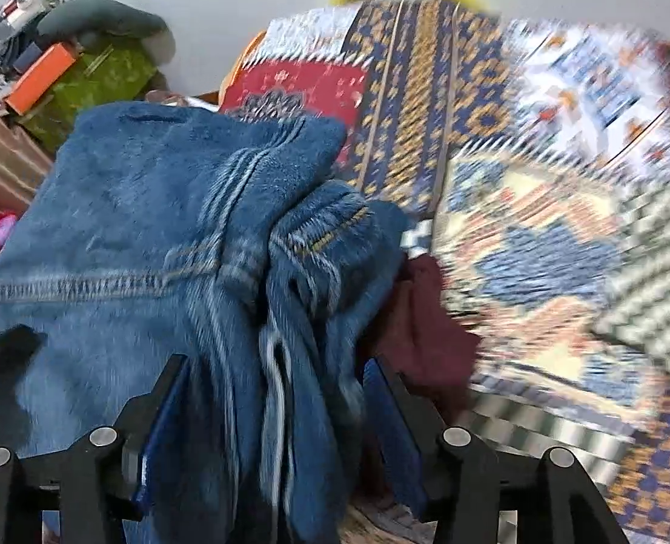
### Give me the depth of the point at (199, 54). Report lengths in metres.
1.223

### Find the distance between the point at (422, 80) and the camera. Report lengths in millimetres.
310

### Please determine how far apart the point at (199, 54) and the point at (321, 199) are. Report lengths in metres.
1.464

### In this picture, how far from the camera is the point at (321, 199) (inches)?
5.1

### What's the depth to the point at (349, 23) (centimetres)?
33.1

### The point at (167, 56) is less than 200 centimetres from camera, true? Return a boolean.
true

